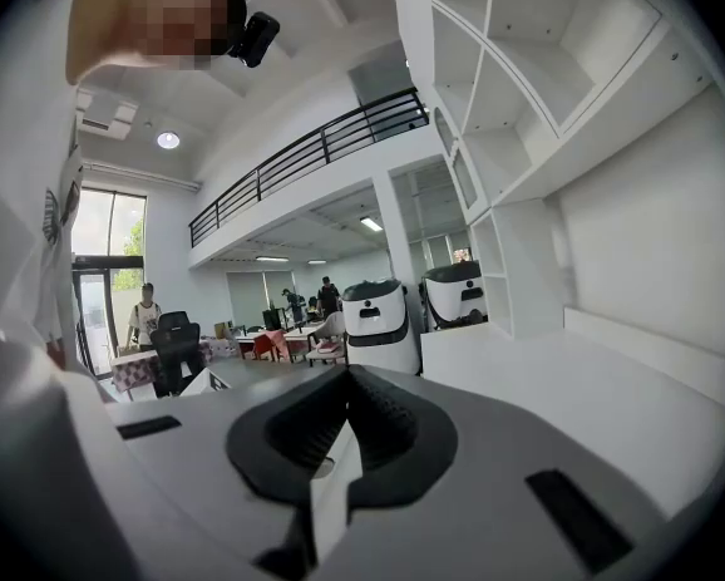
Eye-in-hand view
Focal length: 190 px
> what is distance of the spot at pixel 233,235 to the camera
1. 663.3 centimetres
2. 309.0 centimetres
2
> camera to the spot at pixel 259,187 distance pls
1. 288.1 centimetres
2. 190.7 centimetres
1
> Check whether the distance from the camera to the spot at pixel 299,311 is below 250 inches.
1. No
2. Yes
2
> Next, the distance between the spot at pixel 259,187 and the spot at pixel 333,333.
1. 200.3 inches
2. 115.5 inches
2
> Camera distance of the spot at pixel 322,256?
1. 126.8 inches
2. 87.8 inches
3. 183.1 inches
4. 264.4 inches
3
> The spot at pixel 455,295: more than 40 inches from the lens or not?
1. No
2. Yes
2
